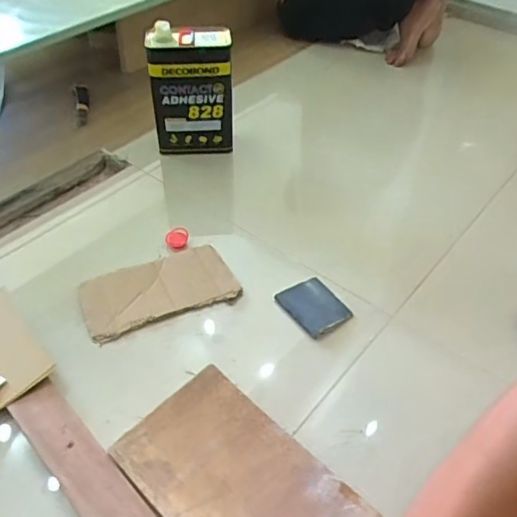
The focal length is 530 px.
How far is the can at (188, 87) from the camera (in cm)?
114.9
